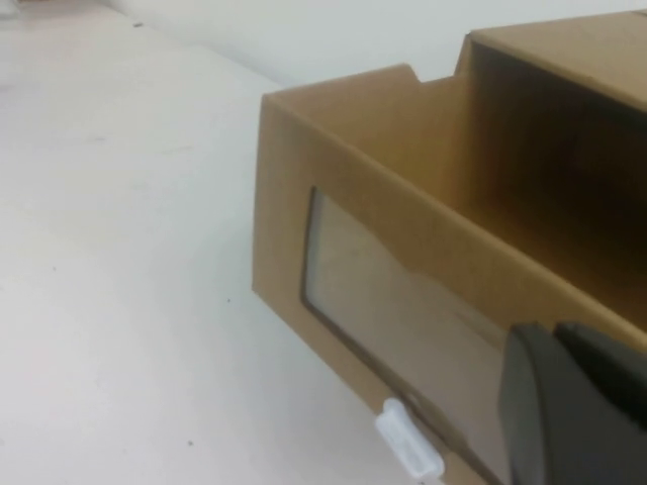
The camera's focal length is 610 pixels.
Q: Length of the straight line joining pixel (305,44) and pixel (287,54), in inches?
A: about 1.9 inches
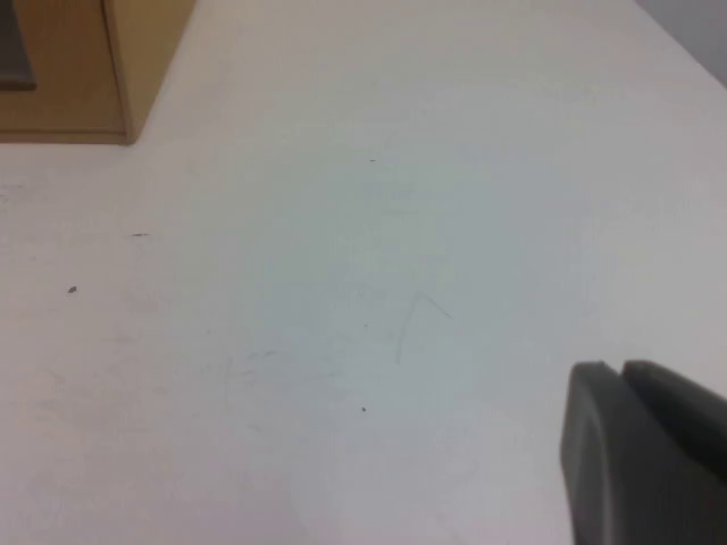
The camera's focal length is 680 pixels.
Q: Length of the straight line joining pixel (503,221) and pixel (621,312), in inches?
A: about 3.2 inches
